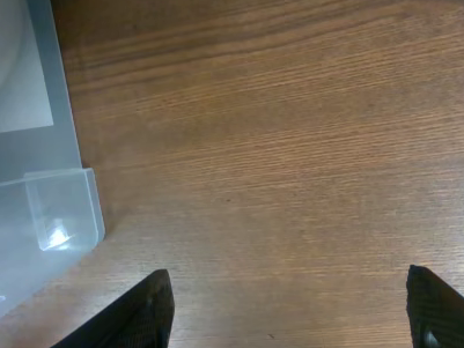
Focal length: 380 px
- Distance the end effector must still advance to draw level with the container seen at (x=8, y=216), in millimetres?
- 193 millimetres
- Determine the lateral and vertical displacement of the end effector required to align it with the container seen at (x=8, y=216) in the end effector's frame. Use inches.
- 9.2 inches to the left, 4.4 inches down
